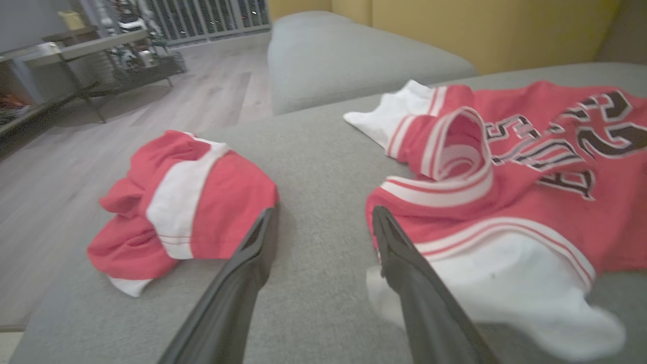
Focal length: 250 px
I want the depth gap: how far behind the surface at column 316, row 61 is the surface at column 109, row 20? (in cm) 132.0 cm.
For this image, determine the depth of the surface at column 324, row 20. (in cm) 165.6 cm.
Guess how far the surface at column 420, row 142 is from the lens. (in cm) 22.3 cm.
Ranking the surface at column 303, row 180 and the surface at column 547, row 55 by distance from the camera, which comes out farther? The surface at column 547, row 55.
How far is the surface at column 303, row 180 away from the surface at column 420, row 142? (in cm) 12.0 cm.
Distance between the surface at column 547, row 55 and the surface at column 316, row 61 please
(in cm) 60.2 cm.
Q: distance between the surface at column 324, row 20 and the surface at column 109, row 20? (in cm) 193.9 cm.
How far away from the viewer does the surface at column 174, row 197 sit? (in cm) 18.7 cm.
